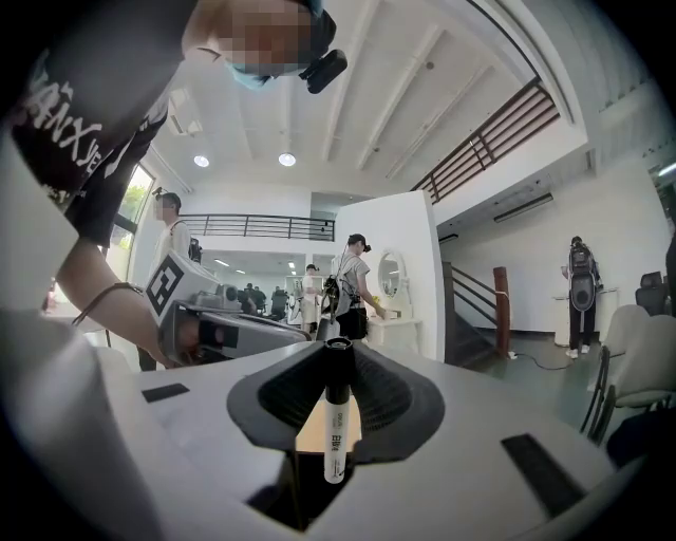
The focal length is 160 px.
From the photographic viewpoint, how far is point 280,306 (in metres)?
4.293

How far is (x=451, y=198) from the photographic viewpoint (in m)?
2.338

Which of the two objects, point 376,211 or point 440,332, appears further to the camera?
point 376,211

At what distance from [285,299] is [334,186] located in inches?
158.62

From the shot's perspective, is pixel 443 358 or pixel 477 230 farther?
pixel 477 230

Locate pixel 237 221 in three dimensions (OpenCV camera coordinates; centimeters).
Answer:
(-327.8, -149.9, 455.5)

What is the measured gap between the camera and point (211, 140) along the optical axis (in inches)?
127.97

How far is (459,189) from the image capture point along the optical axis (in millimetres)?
2145

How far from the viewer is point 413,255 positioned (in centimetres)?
151.2

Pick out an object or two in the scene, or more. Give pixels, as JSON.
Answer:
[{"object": "marker", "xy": [334, 417]}]

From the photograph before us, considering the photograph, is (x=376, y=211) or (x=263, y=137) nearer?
(x=376, y=211)

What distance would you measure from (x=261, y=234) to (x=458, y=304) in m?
5.536

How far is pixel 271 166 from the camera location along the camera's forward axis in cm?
484.3

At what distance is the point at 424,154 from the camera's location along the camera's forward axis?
13.885 feet

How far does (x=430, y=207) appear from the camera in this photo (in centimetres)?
136.6

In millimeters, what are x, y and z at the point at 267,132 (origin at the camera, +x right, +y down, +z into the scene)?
(-2035, -3888, 3556)

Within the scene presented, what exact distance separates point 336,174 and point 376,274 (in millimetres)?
4632

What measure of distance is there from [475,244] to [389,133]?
3831 mm
